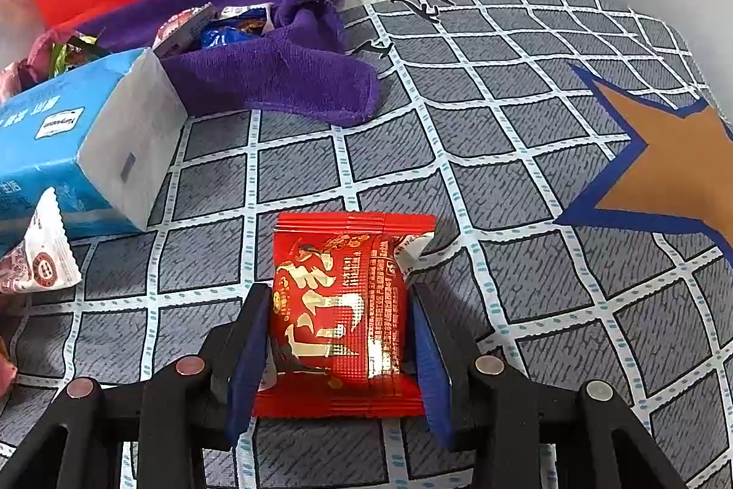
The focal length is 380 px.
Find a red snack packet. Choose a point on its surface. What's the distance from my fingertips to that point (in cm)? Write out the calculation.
Where the fingertips would meet: pixel (343, 300), depth ≈ 12.9 cm
Red snack packet: pixel (342, 310), depth ≈ 10.0 cm
Ahead = object depth - fingertip depth = 10.0 - 12.9 = -2.9 cm
Right of the fingertips ≈ 0.0 cm
Down from the fingertips ≈ -0.5 cm
Total distance = sqrt(ahead^2 + right^2 + down^2) = sqrt((-2.9)^2 + 0.0^2 + (-0.5)^2) = 2.9 cm
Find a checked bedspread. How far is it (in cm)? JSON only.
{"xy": [455, 147], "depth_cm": 15.8}
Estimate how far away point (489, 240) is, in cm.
12.5
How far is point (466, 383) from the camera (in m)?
0.069
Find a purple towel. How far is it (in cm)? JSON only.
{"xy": [270, 62], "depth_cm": 17.9}
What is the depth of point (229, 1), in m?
0.323
